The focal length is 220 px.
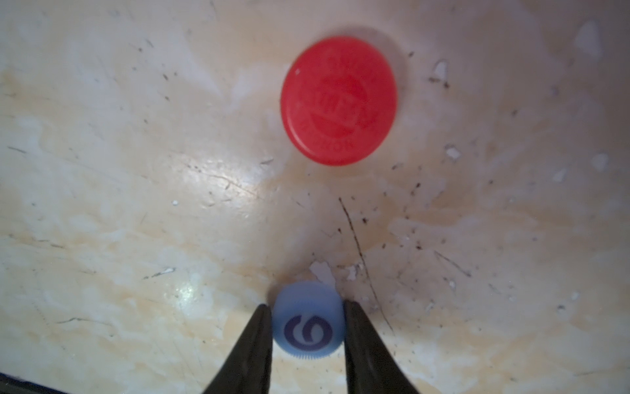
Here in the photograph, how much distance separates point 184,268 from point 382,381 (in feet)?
0.267

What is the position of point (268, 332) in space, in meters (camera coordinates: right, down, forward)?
(-0.015, 0.053, 0.087)

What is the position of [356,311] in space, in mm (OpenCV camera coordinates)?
(19, 44, 86)

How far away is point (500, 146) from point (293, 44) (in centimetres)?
7.0

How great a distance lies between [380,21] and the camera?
0.061m

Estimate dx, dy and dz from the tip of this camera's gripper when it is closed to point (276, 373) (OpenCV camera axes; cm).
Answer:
(-1.6, 3.6, 1.6)

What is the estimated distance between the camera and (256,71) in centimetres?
6.6

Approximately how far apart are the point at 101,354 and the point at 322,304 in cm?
12.4

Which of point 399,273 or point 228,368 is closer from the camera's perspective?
point 228,368

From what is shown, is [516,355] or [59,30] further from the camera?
[516,355]

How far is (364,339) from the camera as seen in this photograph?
0.072 m

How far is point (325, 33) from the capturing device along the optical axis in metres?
0.062

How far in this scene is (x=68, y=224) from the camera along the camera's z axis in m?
0.089

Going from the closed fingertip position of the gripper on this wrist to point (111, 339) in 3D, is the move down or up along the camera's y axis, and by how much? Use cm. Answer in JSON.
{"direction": "down", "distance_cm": 2.0}

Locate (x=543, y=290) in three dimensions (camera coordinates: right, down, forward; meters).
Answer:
(0.092, 0.037, 0.086)

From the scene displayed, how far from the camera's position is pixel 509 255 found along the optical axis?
82 millimetres

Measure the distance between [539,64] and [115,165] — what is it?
0.451ft

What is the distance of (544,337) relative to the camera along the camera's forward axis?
3.69 inches

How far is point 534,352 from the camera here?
0.318 ft

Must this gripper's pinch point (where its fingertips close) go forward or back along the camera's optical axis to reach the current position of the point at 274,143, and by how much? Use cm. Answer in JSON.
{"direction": "back", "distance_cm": 2.2}

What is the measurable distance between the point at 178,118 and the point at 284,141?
0.116 ft

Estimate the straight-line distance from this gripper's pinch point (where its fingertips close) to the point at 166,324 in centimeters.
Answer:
6.9

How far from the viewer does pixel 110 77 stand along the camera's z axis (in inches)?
2.73

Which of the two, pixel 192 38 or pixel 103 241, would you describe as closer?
pixel 192 38

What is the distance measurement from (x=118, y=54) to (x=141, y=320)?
0.106 m
